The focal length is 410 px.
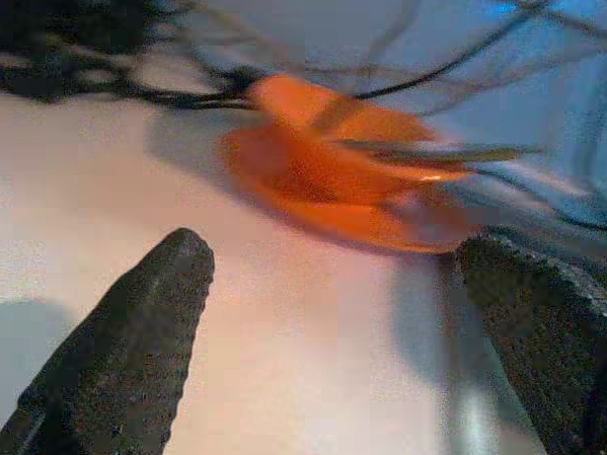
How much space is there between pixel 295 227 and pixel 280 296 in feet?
0.237

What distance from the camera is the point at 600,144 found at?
46.3cm

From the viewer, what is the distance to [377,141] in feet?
1.239

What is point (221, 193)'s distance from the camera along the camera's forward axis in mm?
291

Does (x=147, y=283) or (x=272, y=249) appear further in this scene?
(x=272, y=249)

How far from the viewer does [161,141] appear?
330 mm

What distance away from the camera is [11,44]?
308 millimetres

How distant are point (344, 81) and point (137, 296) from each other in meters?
0.475

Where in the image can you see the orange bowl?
(335, 148)

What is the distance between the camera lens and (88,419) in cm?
5.5

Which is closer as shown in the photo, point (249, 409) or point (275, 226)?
point (249, 409)

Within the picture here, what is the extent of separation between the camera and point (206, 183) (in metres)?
0.295

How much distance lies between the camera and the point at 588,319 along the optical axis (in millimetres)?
64

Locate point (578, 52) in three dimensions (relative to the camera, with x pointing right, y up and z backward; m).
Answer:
(0.290, 0.185, -0.423)

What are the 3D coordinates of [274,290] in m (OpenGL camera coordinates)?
(-0.016, -0.034, -0.222)

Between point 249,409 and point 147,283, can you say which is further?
point 249,409

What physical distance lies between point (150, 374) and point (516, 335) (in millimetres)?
69

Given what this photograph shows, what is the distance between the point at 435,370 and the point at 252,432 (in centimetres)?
10.2
